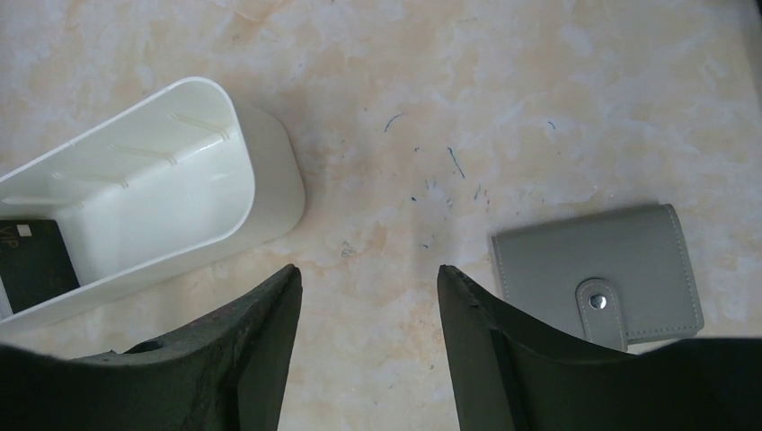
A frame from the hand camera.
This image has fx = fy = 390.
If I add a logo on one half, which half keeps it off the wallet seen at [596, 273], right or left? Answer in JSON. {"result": "left"}
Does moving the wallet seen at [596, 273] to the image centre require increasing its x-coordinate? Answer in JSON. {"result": "no"}
